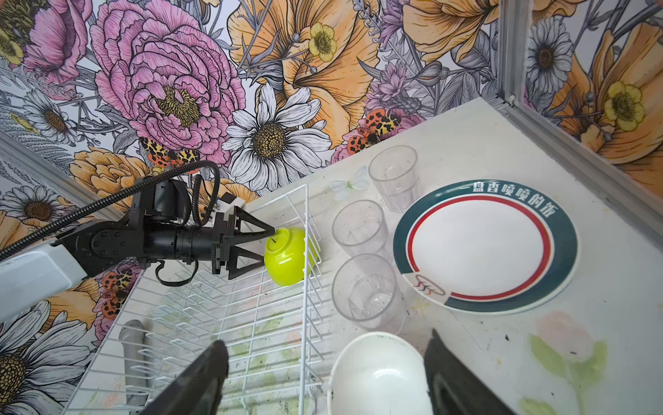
| distance camera to the surface at (316,136) | 0.625 meters. |
| distance camera to the surface at (559,380) | 0.225 meters. |
| distance camera to the surface at (377,41) | 0.485 meters. |
